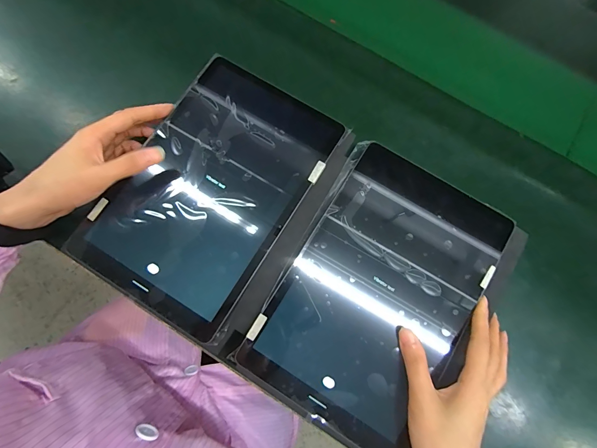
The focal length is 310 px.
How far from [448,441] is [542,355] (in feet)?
0.549

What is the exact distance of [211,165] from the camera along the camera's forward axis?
1.016 ft

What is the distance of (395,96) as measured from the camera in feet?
1.201

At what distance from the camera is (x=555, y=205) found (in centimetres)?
34.0

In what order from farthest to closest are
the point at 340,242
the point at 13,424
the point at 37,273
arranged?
the point at 37,273 → the point at 340,242 → the point at 13,424

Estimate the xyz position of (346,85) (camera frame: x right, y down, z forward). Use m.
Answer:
(0.058, -0.167, 0.371)

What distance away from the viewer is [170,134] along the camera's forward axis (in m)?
0.313

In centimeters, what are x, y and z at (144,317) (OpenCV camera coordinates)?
(-23.9, 14.4, 47.4)

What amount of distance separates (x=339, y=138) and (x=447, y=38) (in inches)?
8.17

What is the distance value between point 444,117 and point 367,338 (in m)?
0.268

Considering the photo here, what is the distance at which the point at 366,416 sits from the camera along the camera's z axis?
0.266 meters

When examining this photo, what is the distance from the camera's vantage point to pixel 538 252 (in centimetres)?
33.1

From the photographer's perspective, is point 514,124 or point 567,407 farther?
point 514,124

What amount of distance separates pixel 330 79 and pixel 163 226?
0.850ft

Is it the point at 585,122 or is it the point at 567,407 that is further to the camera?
the point at 585,122

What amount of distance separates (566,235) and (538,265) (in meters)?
0.047

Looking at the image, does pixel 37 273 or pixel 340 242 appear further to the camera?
pixel 37 273

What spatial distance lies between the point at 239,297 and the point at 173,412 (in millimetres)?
142

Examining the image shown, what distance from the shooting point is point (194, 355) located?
1.429 ft

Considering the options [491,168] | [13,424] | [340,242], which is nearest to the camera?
[13,424]

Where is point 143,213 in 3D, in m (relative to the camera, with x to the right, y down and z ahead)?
(-0.153, -0.011, 0.301)

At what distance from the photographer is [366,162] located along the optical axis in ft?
1.017

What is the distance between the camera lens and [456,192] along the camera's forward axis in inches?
12.09
